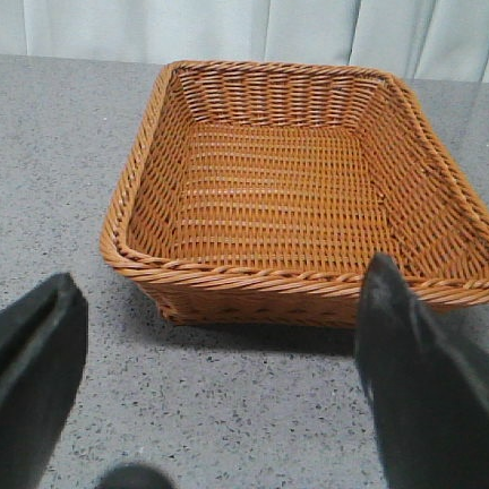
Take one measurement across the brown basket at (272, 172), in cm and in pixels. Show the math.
Real span ≈ 24.3 cm
Opposite edges: (115, 191), (477, 197)
Apparent span = sqrt((477 - 115)^2 + (197 - 191)^2) = 362 px
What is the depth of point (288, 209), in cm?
45.4
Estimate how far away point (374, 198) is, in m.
0.47
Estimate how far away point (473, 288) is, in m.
0.30
